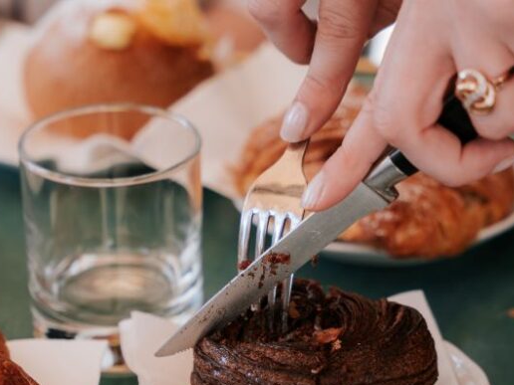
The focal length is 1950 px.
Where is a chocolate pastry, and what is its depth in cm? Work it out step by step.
Pixel: (322, 382)
Edge pixels: (191, 384), (435, 380)
Span in the image = sqrt((435 - 191)**2 + (384 - 380)**2) = 244 px
Real span ~ 9.5 cm
Distance = focal length * real span / span in the image = 1950 * 9.5 / 244 = 75.9 cm
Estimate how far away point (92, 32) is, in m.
1.079
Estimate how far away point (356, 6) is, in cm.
81.0
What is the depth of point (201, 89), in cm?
108.6
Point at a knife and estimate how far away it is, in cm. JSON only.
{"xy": [337, 217], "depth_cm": 75.1}
